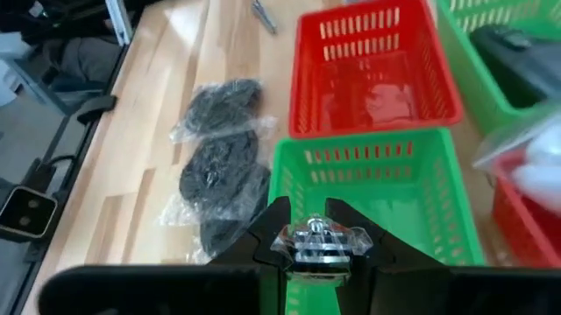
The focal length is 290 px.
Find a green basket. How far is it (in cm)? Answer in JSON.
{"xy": [388, 171], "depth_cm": 21.0}
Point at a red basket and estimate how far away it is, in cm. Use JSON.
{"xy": [372, 83], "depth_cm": 28.4}
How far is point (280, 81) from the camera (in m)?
0.325
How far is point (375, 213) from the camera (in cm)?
21.7
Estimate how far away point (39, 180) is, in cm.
31.9
